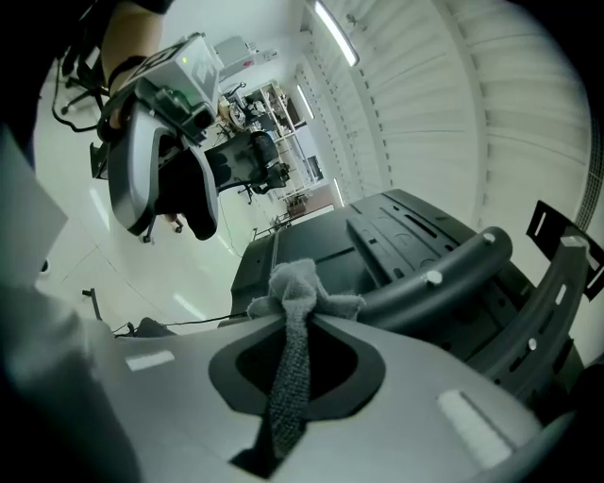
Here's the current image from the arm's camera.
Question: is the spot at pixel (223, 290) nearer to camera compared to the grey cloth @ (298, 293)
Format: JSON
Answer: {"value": false}

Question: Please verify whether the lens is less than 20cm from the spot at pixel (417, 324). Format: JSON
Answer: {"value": true}

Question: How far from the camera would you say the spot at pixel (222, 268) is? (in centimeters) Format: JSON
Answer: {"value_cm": 169.3}

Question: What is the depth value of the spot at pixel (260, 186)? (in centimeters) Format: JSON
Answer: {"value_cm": 295.2}

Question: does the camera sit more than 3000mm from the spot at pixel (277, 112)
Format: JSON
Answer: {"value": true}

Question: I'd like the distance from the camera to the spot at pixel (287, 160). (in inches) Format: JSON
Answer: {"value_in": 185.1}

